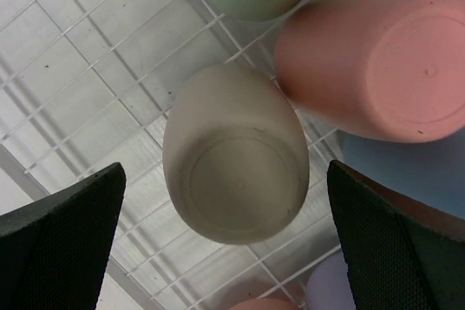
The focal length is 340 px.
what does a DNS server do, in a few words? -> turns domain names into IP addresses
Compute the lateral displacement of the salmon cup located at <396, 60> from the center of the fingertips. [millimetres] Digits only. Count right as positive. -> +59
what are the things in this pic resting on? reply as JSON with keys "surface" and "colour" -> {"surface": "wire rack", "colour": "white"}
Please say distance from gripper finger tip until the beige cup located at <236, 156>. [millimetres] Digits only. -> 28
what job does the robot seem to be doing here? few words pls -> picking up a cup
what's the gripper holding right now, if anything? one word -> nothing
